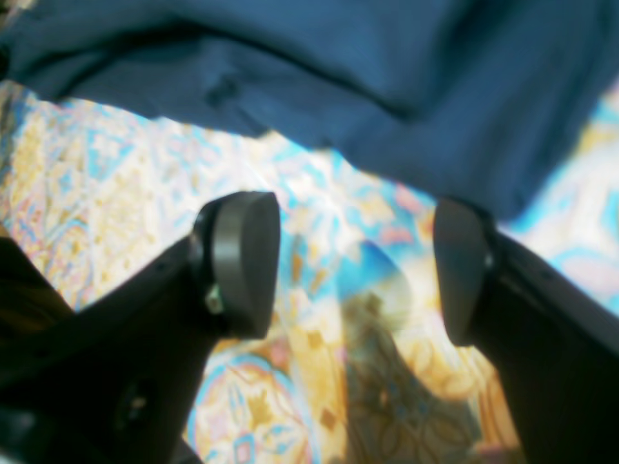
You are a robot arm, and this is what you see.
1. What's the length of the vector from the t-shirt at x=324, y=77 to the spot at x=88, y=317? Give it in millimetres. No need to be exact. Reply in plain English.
As the crow flies, the t-shirt at x=324, y=77 to the spot at x=88, y=317 is 139 millimeters.
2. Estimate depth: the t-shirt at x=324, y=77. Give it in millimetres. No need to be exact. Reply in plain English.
Measured from the camera, the t-shirt at x=324, y=77 is 166 millimeters away.
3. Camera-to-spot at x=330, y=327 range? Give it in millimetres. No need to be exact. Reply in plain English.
Measured from the camera, the spot at x=330, y=327 is 153 millimeters away.
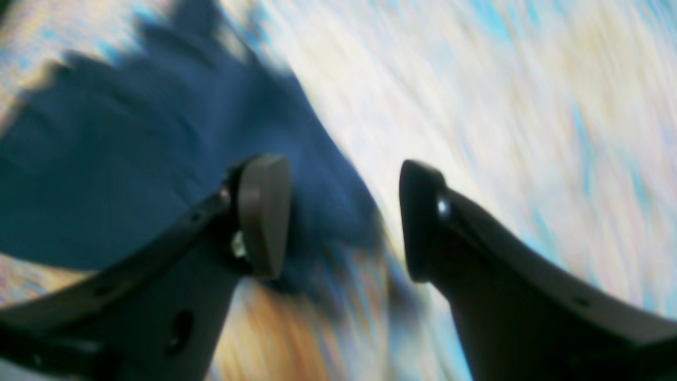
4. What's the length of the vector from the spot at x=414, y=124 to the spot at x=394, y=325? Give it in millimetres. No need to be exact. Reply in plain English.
As the crow flies, the spot at x=414, y=124 to the spot at x=394, y=325 is 174 millimeters.
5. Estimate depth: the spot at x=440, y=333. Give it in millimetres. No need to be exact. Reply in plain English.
Measured from the camera, the spot at x=440, y=333 is 221 millimeters away.
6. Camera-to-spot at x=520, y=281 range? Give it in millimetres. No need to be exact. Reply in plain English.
Measured from the camera, the spot at x=520, y=281 is 57 millimeters away.
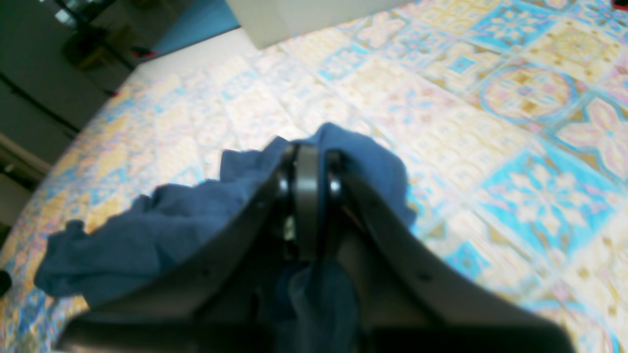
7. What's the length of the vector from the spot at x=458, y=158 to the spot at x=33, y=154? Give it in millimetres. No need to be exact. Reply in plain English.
As the crow flies, the spot at x=458, y=158 to the spot at x=33, y=154 is 2647 millimeters.
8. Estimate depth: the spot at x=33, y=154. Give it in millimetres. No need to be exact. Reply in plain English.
Measured from the camera, the spot at x=33, y=154 is 1857 millimeters away.
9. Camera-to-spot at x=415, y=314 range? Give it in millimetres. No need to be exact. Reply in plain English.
Measured from the camera, the spot at x=415, y=314 is 53 millimeters away.
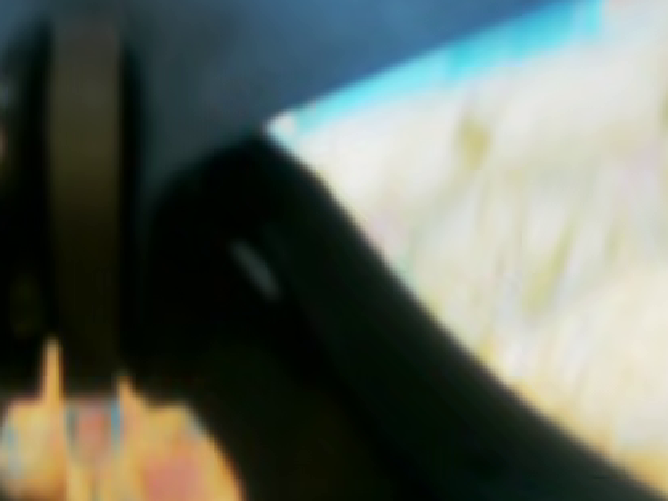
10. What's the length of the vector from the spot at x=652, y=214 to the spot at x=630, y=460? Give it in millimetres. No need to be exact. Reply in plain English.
As the crow flies, the spot at x=652, y=214 to the spot at x=630, y=460 is 42 millimeters.
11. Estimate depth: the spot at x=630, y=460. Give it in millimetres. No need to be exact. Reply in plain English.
Measured from the camera, the spot at x=630, y=460 is 170 millimeters away.
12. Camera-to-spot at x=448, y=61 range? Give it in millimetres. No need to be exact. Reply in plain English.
Measured from the camera, the spot at x=448, y=61 is 177 millimeters away.
